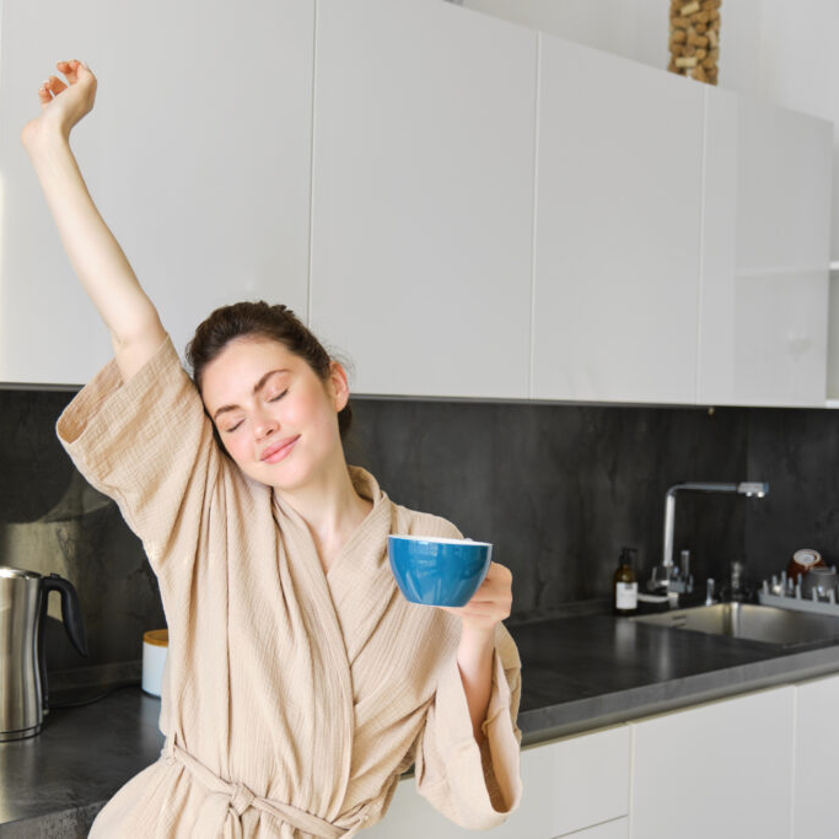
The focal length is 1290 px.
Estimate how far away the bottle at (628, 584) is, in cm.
325.9
